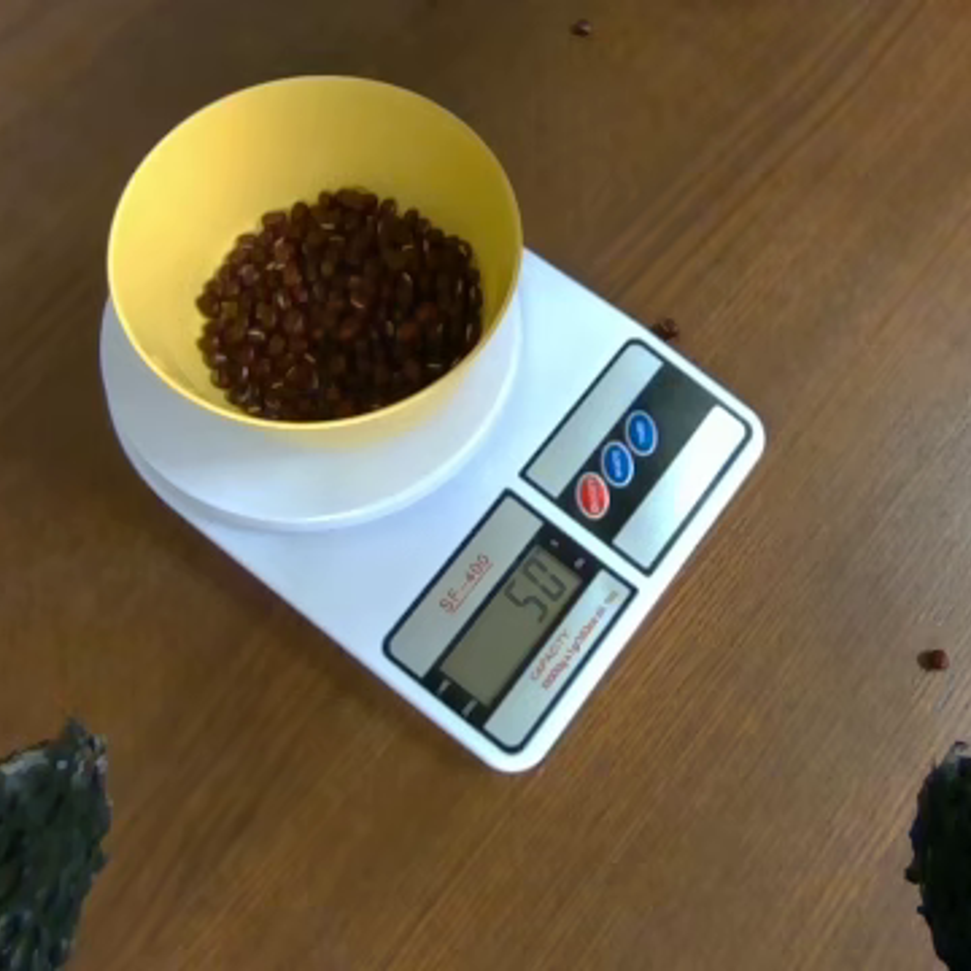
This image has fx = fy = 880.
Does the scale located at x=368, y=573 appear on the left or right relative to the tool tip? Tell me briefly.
Left, judging by the image.
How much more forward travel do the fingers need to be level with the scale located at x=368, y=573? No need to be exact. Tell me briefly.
The scale located at x=368, y=573: 0.17 m.
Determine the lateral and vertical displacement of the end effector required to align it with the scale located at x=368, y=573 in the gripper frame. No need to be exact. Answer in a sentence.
You'd move 0.05 m to the left and 0.08 m down.
